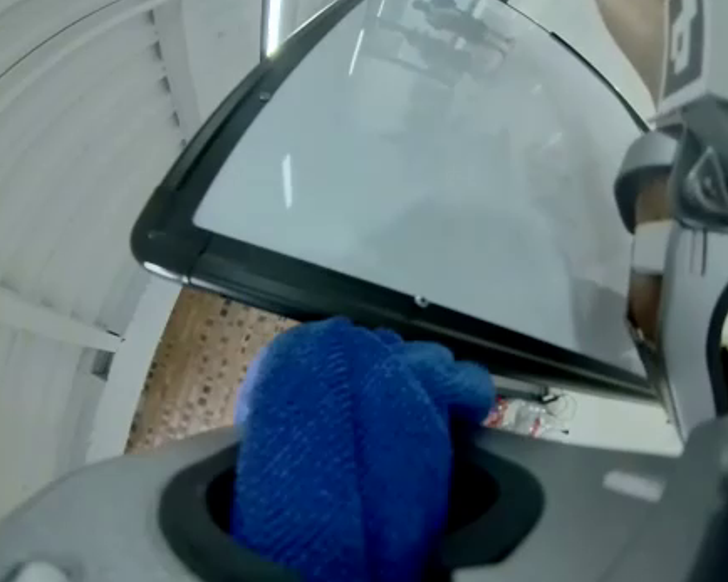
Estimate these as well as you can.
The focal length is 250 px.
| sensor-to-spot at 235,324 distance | 124.9 cm. |
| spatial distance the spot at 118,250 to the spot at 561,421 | 249.1 cm. |
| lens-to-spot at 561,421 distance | 115.7 cm. |
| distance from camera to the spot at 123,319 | 102.7 cm. |
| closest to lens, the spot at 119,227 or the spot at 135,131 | The spot at 135,131. |
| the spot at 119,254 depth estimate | 90.6 cm. |
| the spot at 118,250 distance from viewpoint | 89.2 cm. |
